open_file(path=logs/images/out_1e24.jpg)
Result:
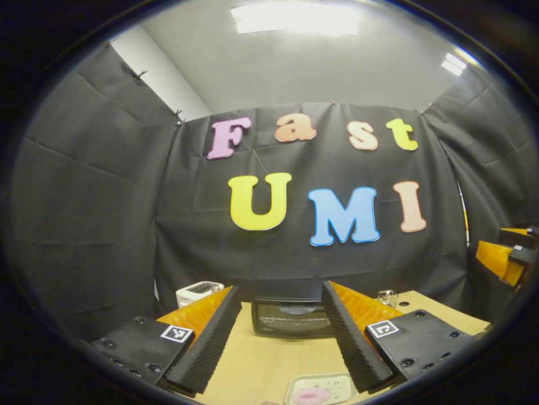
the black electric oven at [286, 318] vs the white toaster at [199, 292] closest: black electric oven
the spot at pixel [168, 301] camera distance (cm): 86.8
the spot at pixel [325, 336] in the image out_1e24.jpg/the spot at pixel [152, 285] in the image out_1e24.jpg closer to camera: spot at pixel [325, 336] in the image out_1e24.jpg
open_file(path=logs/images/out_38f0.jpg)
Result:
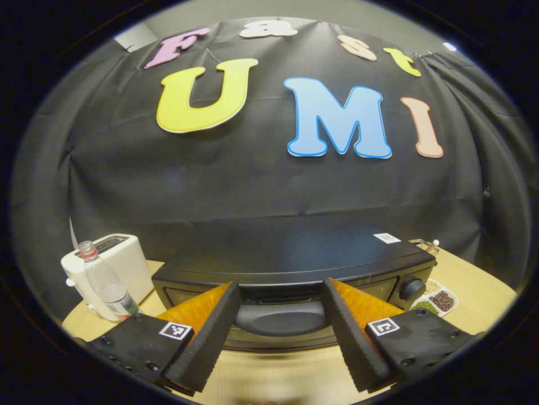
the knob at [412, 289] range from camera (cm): 14.2
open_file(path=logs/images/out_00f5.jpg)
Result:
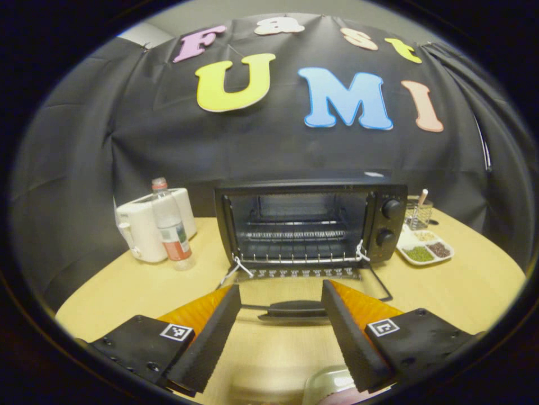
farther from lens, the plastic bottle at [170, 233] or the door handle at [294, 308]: plastic bottle
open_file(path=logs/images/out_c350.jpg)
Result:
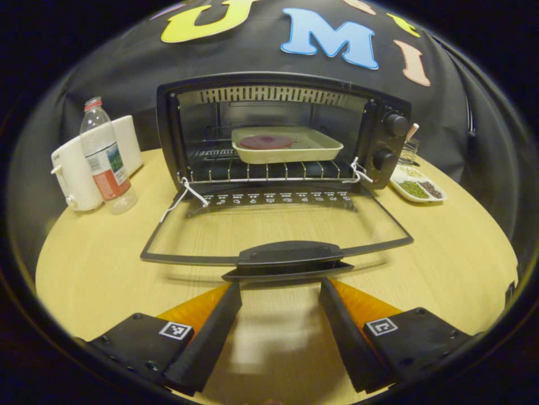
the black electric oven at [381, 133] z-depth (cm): 20.0
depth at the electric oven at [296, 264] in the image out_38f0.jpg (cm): 17.8
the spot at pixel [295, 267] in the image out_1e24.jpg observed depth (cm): 80.8
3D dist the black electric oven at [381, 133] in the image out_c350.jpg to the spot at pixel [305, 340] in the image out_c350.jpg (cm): 29.0
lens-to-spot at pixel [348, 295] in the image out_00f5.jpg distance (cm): 10.6
